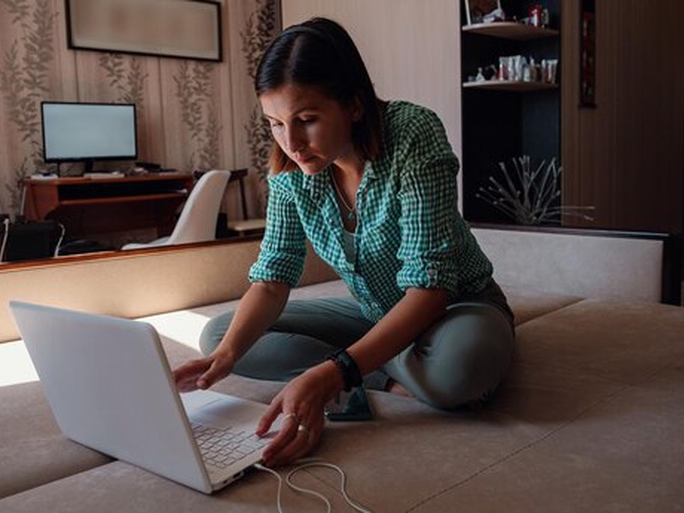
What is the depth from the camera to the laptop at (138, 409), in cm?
102.1
